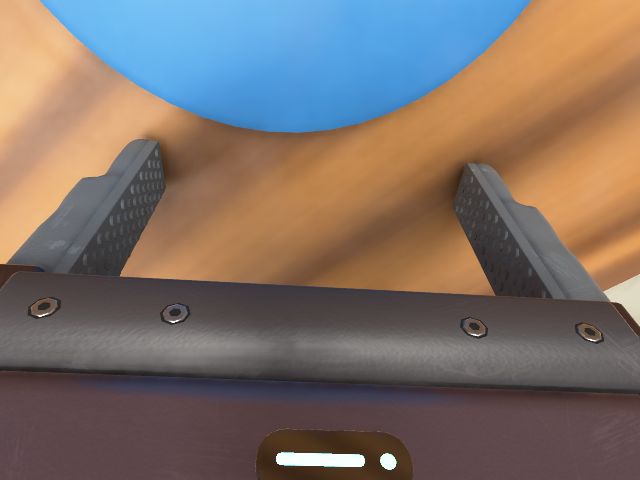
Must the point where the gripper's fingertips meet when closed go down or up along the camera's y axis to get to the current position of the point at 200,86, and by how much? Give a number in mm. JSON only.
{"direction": "up", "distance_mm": 24}

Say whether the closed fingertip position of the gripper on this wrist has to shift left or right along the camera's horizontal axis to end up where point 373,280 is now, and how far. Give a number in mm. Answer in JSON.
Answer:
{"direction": "right", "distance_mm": 27}

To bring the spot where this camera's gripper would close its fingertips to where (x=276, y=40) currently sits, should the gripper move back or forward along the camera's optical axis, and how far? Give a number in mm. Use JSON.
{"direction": "back", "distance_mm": 35}

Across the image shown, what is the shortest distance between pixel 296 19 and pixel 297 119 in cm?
3.0

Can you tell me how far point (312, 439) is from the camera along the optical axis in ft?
0.178

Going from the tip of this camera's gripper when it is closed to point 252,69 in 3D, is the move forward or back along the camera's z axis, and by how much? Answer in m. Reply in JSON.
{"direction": "back", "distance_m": 0.030}

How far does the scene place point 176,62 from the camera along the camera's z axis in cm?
13.1

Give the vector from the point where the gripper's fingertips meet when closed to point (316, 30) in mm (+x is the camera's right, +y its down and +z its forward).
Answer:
(1, -37, -36)

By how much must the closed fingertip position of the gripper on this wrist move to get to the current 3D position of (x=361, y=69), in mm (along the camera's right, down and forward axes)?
(15, -28, -29)

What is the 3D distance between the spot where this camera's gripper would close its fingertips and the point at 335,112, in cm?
2.8

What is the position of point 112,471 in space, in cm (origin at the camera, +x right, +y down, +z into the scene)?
(-2.4, 2.7, 5.0)

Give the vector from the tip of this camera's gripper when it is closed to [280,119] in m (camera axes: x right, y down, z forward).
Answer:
(-0.011, -0.016, -0.020)

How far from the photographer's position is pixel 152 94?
146 millimetres

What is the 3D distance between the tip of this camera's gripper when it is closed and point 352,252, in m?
0.044

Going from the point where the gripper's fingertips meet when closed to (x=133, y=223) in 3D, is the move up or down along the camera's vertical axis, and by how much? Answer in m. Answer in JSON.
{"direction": "down", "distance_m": 0.019}

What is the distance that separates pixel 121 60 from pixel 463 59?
0.342 ft

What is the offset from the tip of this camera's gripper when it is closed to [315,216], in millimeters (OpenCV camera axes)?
(0, 14, 16)

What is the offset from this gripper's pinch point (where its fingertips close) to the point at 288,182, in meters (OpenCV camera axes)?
(-0.010, 0.002, 0.006)

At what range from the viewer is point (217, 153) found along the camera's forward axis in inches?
6.30

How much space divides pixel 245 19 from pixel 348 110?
41mm
